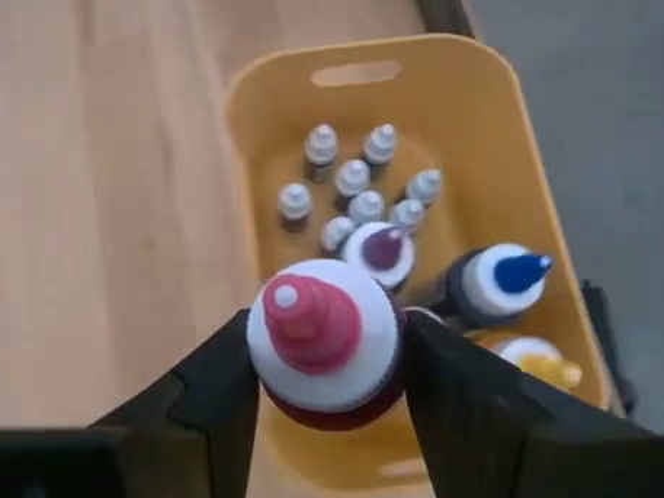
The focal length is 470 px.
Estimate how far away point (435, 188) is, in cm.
25.5
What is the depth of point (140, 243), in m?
0.290
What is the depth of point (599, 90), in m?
1.238
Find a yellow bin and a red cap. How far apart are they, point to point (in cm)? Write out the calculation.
Yellow bin: pixel (443, 93), depth ≈ 25.4 cm
Red cap: pixel (311, 311), depth ≈ 7.5 cm
Difference across the image ≈ 12.9 cm
Depth difference = 25.4 − 7.5 = 17.9 cm
Total distance = √(difference across the image² + depth difference²) = √(12.9² + 17.9²) = 22.1 cm
